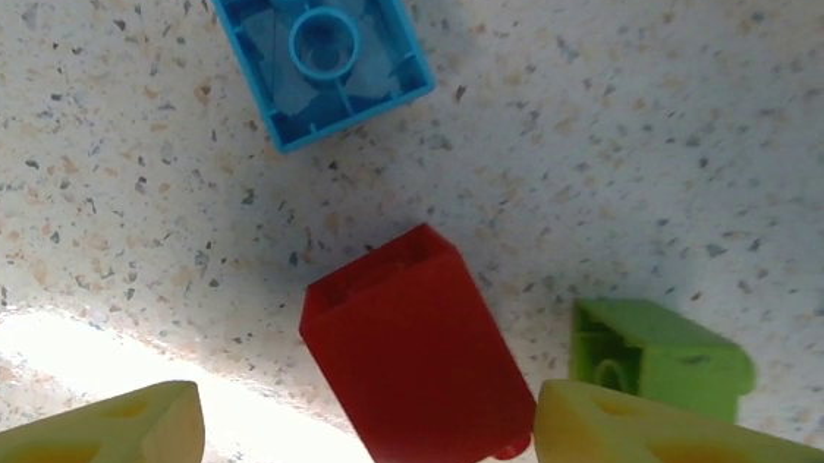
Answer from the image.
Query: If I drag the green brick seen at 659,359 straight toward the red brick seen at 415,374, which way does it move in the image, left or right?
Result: Left
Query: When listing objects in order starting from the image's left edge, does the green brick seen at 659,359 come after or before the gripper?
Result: After
